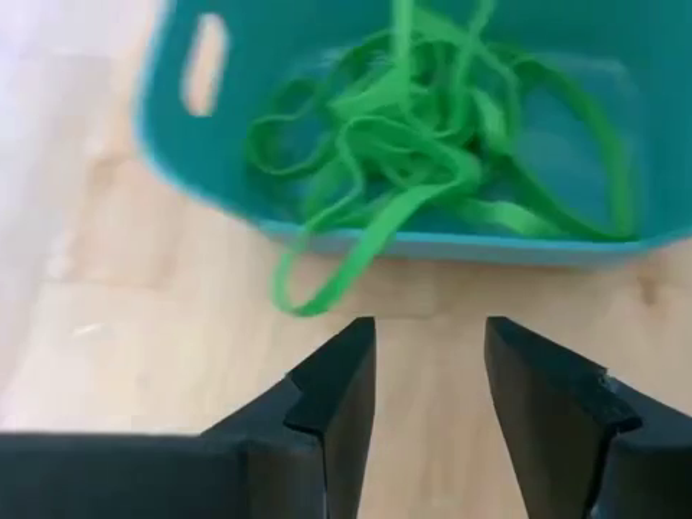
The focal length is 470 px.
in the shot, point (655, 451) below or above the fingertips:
below
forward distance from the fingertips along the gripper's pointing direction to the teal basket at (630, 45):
8.1cm
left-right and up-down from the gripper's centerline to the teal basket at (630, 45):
7.4cm to the right; 7.2cm up
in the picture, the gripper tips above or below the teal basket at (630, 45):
below
